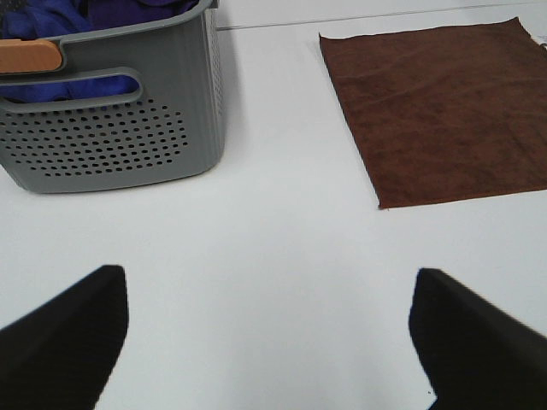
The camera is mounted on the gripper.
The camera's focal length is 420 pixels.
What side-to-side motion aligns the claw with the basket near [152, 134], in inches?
4.5 inches to the left to line up with the basket near [152, 134].

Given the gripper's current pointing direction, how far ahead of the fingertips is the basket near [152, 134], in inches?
Approximately 12.2 inches.

